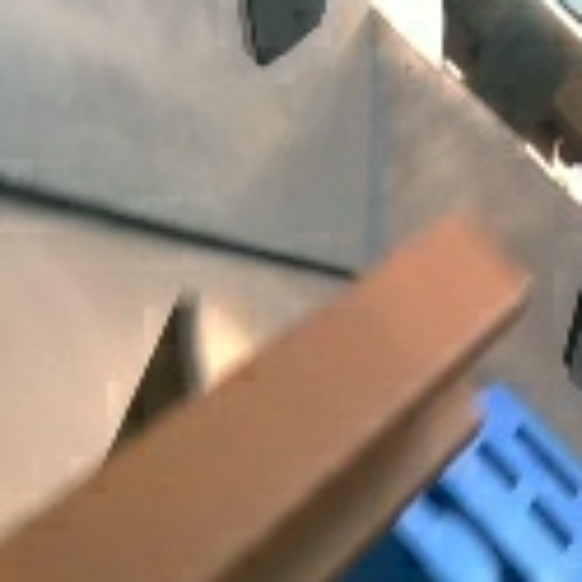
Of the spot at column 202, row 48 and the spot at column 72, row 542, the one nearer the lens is the spot at column 72, row 542.
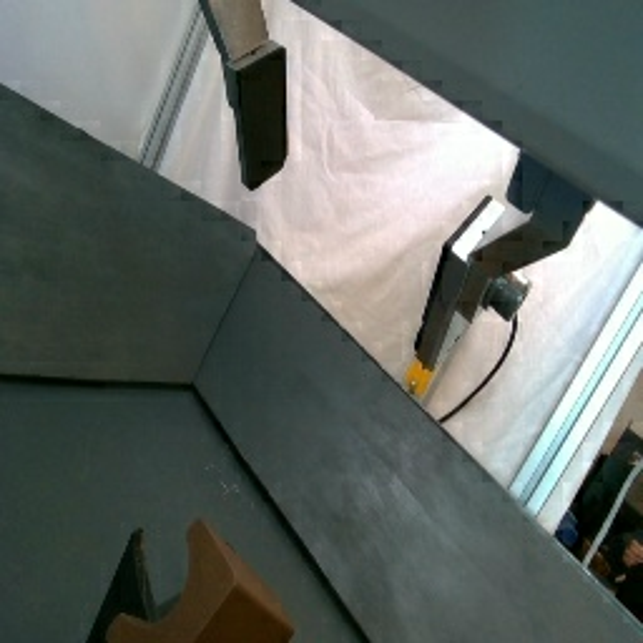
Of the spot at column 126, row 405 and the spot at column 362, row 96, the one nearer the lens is the spot at column 126, row 405.
